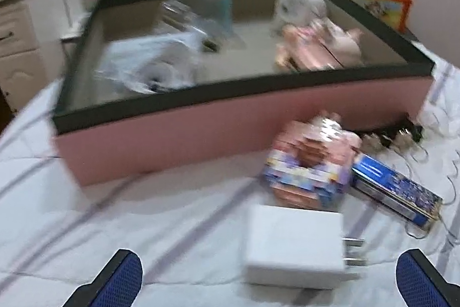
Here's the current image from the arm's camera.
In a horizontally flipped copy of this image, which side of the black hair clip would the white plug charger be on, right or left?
right

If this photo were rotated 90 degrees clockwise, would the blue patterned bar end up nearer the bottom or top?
bottom

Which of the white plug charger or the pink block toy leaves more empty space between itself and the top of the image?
the white plug charger

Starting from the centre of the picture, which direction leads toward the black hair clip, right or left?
right

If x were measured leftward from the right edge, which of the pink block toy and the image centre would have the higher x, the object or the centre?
the centre

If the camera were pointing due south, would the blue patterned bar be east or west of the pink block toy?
west

